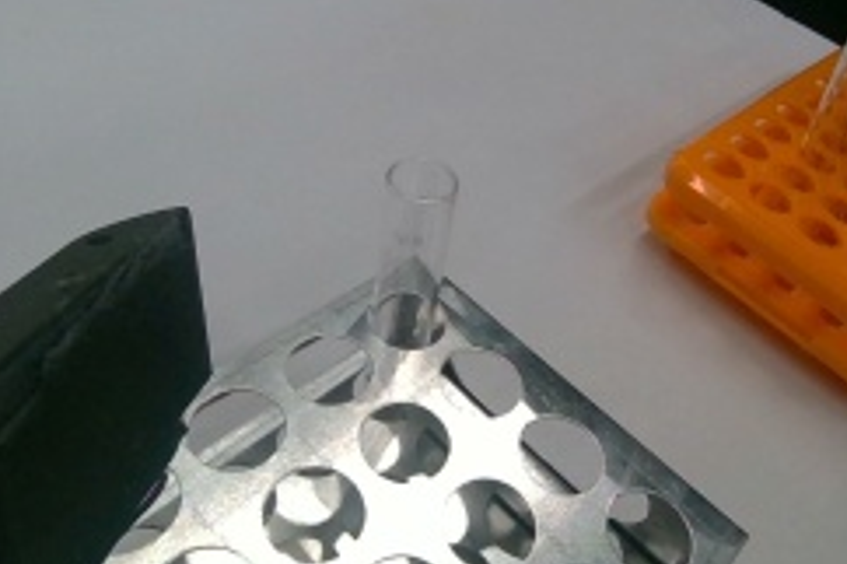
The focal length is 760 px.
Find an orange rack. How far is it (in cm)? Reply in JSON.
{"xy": [778, 211], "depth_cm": 30.2}
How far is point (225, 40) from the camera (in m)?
0.368
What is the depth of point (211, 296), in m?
0.258
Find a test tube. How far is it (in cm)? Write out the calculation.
Location: (421, 176)
Opposite edges: (384, 249), (443, 257)
Span in the image = sqrt((443 - 384)^2 + (257 - 249)^2) = 60 px
Physical span ≈ 1.3 cm
Distance from the camera = focal length * physical span / span in the image = 760 * 1.3 / 60 = 16.5 cm
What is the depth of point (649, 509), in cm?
15.8
